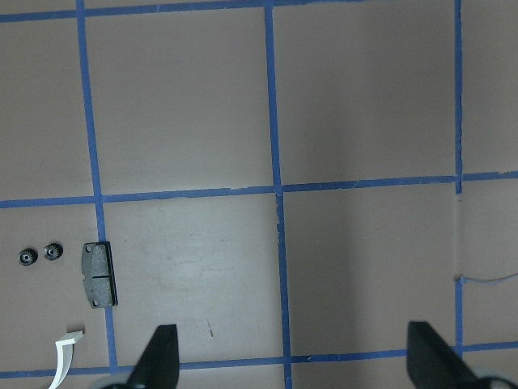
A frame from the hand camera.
**Question:** Give me the longest visible dimension of the block.
**Answer:** Approx. 0.090 m

**Question:** Set the gripper width for the block: how wide is it?
**Answer:** Approx. 0.041 m

**Question:** Range to the block?
**Answer:** Approx. 0.498 m

**Question:** how far away is the gears from the camera in this shot
**Answer:** Approx. 0.499 m

